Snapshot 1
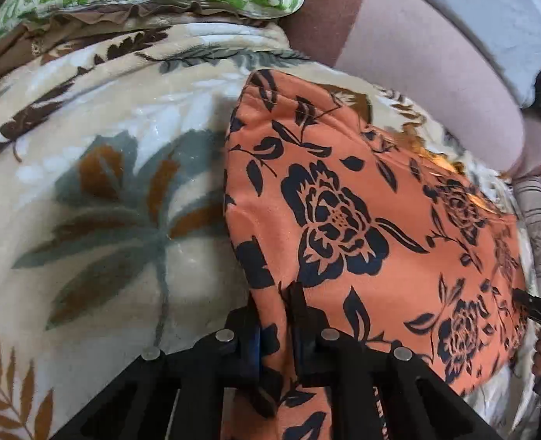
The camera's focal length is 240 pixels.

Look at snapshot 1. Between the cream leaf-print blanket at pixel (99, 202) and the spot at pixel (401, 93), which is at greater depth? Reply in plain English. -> The spot at pixel (401, 93).
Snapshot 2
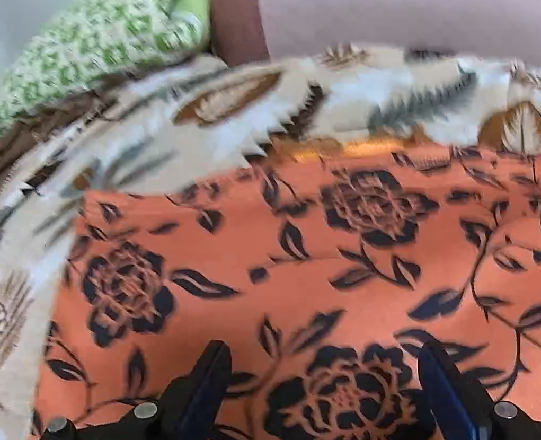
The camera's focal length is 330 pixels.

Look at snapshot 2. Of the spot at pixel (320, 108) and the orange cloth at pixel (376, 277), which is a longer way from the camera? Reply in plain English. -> The spot at pixel (320, 108) is the farther one.
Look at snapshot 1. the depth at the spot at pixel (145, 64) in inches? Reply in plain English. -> It's 6.3 in away.
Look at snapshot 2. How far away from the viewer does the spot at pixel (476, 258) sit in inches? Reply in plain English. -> Maybe 6.1 in.
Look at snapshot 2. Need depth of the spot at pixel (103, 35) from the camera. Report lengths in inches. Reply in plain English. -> Approximately 16.5 in.
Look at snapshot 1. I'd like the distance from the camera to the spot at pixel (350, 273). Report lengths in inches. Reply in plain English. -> Close to 5.4 in.
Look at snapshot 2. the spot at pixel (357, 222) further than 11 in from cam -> No
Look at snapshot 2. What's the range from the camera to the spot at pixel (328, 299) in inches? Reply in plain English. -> About 6.4 in from the camera.
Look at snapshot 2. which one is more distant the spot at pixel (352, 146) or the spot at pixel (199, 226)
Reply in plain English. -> Looks like the spot at pixel (352, 146).
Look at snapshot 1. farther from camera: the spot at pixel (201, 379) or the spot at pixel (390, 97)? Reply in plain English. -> Farther: the spot at pixel (390, 97)
